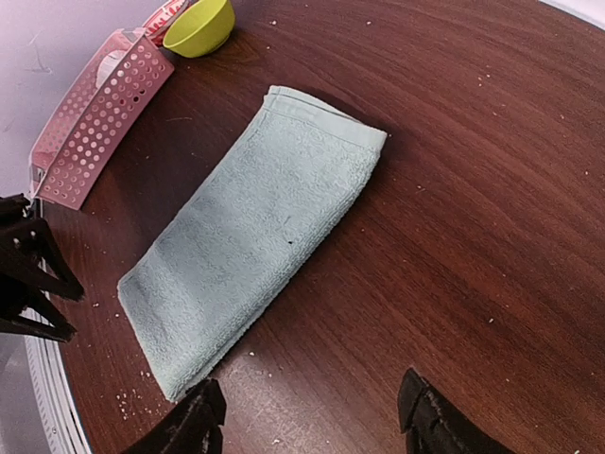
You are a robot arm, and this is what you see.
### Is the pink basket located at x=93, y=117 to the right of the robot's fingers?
no

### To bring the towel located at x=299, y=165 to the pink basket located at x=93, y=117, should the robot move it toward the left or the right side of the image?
left

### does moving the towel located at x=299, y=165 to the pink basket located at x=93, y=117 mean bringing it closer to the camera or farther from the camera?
farther

